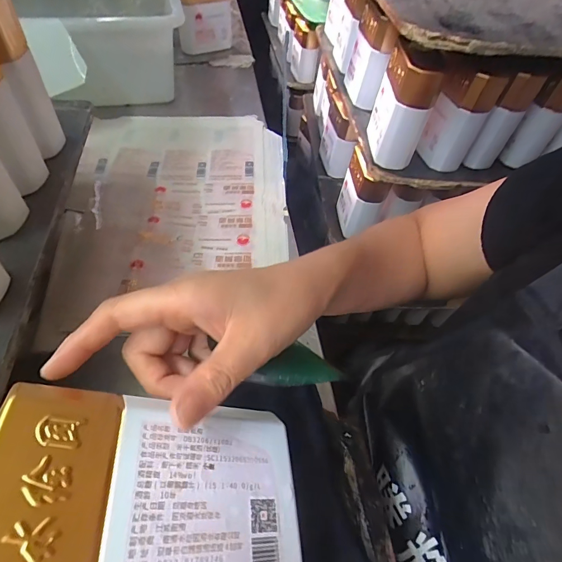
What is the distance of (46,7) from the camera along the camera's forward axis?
3.064 ft

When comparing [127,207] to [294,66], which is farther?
[294,66]

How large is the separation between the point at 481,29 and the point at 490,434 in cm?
42.3

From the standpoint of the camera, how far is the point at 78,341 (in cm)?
18.5

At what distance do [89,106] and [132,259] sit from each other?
0.615 feet

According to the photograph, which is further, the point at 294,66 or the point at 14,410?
the point at 294,66

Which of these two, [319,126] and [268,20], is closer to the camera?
[319,126]

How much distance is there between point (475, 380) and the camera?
8.89 inches

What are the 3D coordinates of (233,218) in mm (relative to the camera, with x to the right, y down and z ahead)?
(-65, -86, 511)

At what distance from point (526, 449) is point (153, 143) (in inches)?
24.45

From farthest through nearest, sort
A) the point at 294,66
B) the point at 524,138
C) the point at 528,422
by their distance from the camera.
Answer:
the point at 294,66 > the point at 524,138 > the point at 528,422

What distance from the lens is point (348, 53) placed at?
26.08 inches

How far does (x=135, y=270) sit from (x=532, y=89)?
54.4 centimetres

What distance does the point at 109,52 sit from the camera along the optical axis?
2.023ft

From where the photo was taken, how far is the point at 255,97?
2.383 feet

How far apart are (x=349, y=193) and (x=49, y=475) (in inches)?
24.74

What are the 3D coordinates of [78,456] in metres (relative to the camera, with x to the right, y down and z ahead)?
(-0.082, 0.071, 0.149)

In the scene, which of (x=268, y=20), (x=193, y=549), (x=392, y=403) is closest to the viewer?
(x=193, y=549)

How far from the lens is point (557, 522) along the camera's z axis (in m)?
0.173

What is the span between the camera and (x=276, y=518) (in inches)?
7.03

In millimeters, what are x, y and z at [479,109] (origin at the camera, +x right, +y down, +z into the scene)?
(252, -218, 470)

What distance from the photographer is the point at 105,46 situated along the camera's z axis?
60.7 cm

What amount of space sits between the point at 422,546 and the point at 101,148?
25.25 inches
